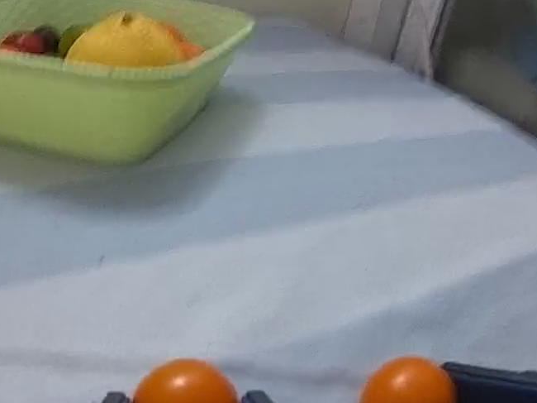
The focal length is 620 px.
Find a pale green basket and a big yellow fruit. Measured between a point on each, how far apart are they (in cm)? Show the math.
Pale green basket: pixel (85, 111), depth: about 26.4 cm
Big yellow fruit: pixel (126, 40), depth: about 27.8 cm
Offset across the image: about 4.2 cm
Depth offset = 27.8 - 26.4 = 1.4 cm
Total distance = sqrt(offset across the image^2 + depth offset^2) = sqrt(4.2^2 + 1.4^2) = 4.4 cm
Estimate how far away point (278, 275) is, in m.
0.240
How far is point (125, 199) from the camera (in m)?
0.266
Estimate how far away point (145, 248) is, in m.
0.240
